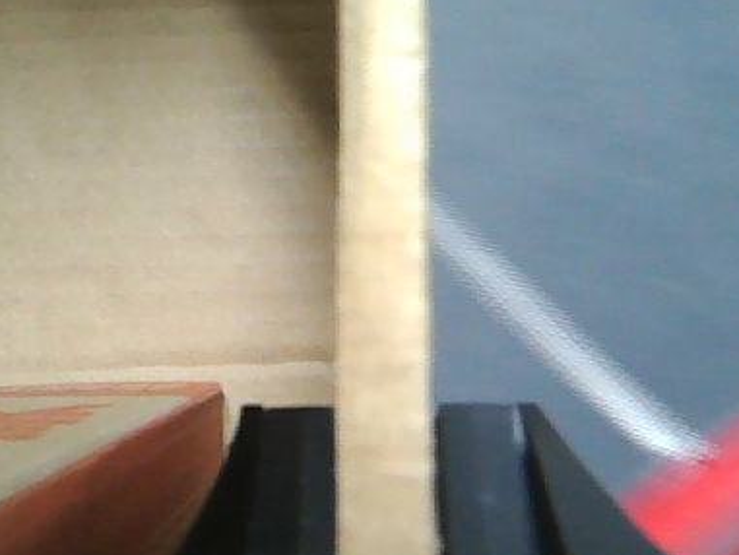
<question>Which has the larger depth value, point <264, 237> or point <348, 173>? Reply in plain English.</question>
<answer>Ranking point <264, 237> and point <348, 173> by depth, the farther comes out as point <264, 237>.</answer>
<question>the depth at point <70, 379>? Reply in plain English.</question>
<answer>Along the camera's viewing axis, point <70, 379> is 24.2 cm out.</answer>
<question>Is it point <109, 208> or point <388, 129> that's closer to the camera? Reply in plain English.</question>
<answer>Out of point <109, 208> and point <388, 129>, closest to the camera is point <388, 129>.</answer>
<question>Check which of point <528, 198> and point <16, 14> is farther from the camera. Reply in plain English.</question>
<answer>Of point <528, 198> and point <16, 14>, the one sitting further away is point <528, 198>.</answer>
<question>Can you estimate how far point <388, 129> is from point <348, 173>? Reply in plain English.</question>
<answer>Taking depth into account, point <348, 173> and point <388, 129> are 0.6 cm apart.</answer>
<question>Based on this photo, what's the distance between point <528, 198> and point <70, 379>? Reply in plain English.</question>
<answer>The segment joining point <528, 198> and point <70, 379> has a length of 54.7 cm.</answer>
